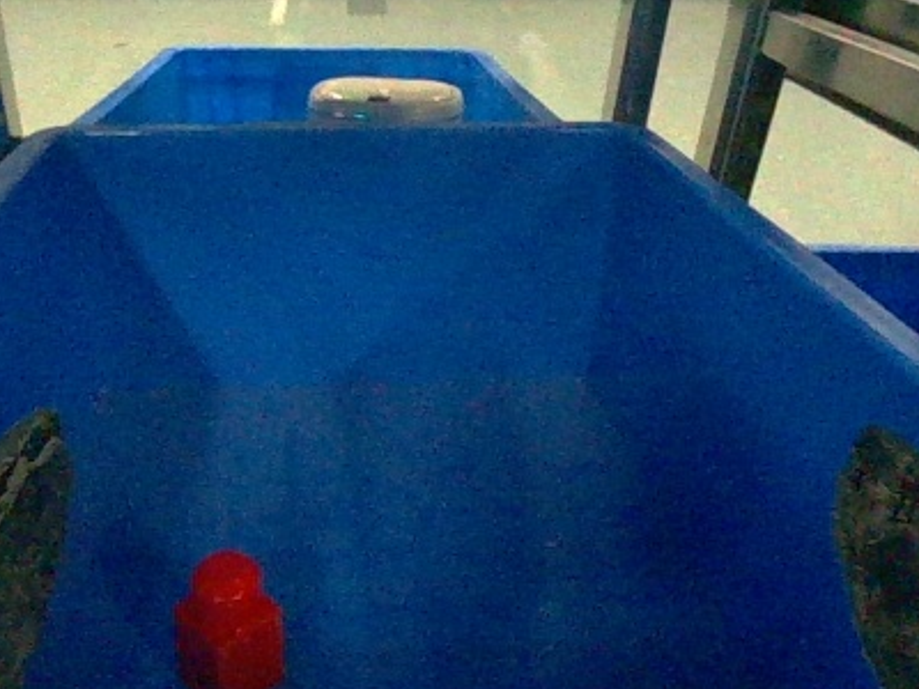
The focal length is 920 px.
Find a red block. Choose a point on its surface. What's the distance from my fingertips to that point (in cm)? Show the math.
Where the fingertips would meet: at (452, 443), depth: about 10.1 cm
Red block: at (233, 632), depth: about 34.1 cm
Ahead = object depth - fingertip depth = 34.1 - 10.1 = 24.0 cm
Right of the fingertips: about -6.0 cm
Down from the fingertips: about 12.5 cm
Distance = sqrt(ahead^2 + right^2 + down^2) = sqrt(24.0^2 + (-6.0)^2 + 12.5^2) = 27.7 cm
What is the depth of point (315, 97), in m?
0.80
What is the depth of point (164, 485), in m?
0.49
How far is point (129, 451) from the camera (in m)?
0.51
